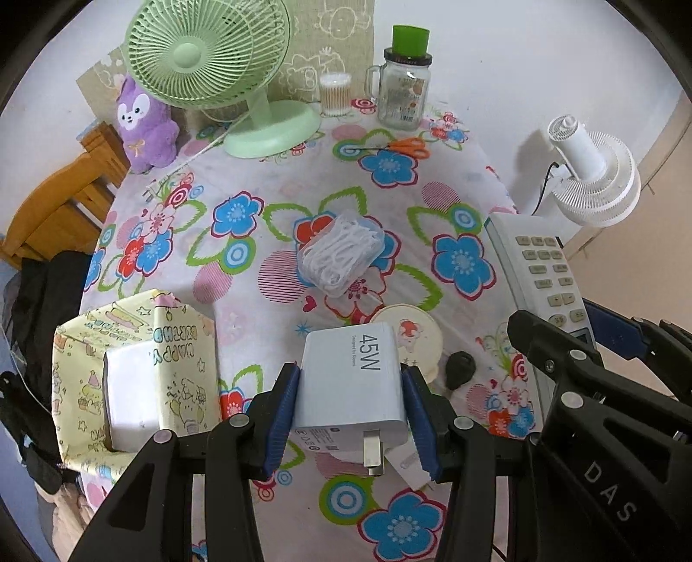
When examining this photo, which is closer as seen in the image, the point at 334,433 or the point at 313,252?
the point at 334,433

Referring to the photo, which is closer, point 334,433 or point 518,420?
point 334,433

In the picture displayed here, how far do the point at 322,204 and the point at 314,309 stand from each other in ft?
0.45

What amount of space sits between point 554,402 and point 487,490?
0.099 feet

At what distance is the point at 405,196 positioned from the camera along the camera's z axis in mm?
316

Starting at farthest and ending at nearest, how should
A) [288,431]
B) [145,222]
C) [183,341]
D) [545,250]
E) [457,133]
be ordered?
[457,133], [145,222], [183,341], [545,250], [288,431]

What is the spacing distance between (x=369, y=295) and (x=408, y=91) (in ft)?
1.04

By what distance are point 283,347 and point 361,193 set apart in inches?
8.26

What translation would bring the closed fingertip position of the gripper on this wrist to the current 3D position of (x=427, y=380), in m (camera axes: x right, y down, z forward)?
(0.070, 0.035, 0.090)

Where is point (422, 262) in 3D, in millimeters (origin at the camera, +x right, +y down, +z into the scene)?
(81, -44, 282)

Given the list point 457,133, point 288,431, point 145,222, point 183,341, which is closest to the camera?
point 288,431

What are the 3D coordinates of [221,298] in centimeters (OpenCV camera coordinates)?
(-14.1, -0.4, 27.2)

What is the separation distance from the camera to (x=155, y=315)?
16.4 cm

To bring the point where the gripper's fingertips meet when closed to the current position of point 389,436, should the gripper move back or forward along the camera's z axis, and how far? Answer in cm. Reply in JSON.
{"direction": "back", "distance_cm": 3.3}

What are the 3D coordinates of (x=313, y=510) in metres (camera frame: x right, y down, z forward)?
(-0.033, 0.199, 0.195)

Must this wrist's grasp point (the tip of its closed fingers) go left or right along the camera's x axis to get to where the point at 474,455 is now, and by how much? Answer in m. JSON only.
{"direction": "right", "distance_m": 0.036}

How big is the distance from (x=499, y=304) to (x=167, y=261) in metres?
0.42

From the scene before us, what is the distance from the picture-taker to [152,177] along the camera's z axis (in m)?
0.36

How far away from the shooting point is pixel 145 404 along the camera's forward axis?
0.22 meters

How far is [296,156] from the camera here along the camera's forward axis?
350 mm

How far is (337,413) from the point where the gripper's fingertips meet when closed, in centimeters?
3.5

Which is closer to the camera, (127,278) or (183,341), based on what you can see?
(183,341)

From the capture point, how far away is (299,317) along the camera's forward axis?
0.863ft

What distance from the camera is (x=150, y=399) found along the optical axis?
0.23 m

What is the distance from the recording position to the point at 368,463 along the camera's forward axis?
88 mm

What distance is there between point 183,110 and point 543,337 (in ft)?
2.11

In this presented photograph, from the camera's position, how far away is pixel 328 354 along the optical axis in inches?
4.72
